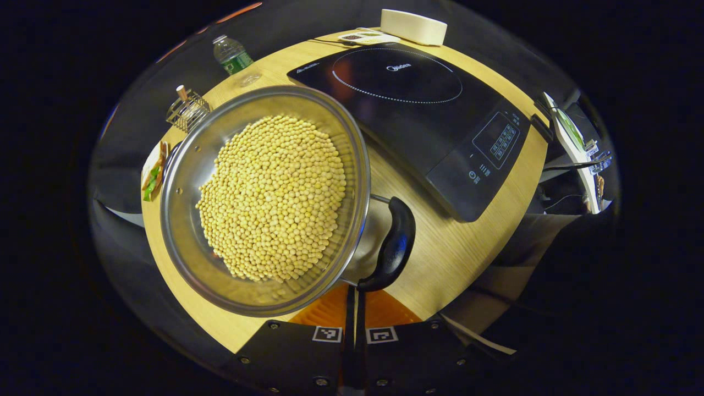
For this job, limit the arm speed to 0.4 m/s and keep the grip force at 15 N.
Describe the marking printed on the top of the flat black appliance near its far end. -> A pale ring outline with a logo
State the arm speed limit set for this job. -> The arm speed limit is 0.4 m/s.
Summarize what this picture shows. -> A wide-angle view shows a metal pan full of pale yellow beans held above a wooden table, beside a black induction cooktop and a few small items.
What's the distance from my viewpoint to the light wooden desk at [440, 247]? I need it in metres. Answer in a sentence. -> The distance between the camera and the light wooden desk at [440, 247] comes out to 0.180 m.
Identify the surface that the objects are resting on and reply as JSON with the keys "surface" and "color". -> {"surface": "wooden table", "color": "light tan"}
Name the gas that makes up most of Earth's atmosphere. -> Nitrogen makes up most of Earth's atmosphere.
